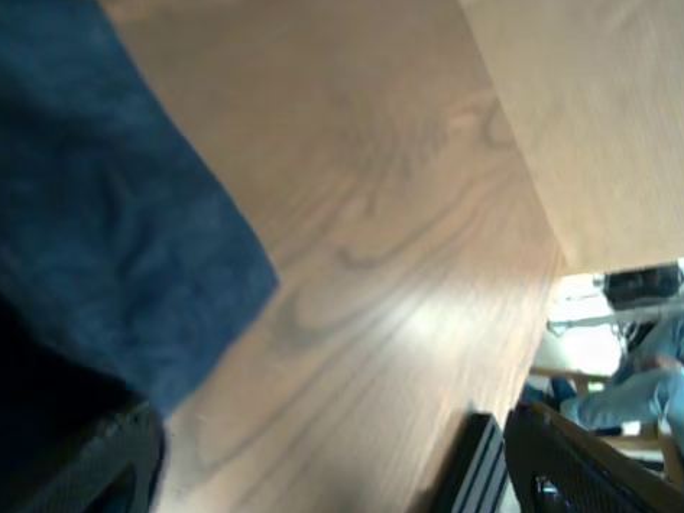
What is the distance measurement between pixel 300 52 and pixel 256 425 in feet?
0.856

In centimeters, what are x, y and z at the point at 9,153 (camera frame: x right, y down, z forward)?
(-14.3, -4.4, 19.8)

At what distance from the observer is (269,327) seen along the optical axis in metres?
0.284

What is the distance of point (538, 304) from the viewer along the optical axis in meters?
0.590

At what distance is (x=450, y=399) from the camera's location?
0.411m

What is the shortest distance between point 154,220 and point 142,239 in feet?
0.040

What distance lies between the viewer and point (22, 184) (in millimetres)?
200

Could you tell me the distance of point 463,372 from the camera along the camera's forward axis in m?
0.433

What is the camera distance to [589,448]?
0.071 m

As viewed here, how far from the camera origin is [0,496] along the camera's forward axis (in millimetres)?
56

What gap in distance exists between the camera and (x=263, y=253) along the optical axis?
289 mm

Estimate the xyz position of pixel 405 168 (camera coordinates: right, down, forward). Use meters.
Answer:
(0.057, -0.079, 0.424)

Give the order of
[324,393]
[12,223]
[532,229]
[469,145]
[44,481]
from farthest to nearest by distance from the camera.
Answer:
[532,229] → [469,145] → [324,393] → [12,223] → [44,481]

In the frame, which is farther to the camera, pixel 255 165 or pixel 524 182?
pixel 524 182

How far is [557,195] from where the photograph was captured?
0.654 metres

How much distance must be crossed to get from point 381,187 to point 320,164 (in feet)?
0.228

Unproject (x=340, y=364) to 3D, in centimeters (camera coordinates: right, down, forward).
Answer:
(-0.1, 7.4, 32.1)

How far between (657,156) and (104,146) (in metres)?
0.620

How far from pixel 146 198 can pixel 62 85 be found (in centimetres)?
6.3

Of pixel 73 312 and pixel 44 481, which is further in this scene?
pixel 73 312

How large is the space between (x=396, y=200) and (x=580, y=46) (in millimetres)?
337

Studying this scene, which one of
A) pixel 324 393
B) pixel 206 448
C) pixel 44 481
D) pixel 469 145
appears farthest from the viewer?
pixel 469 145
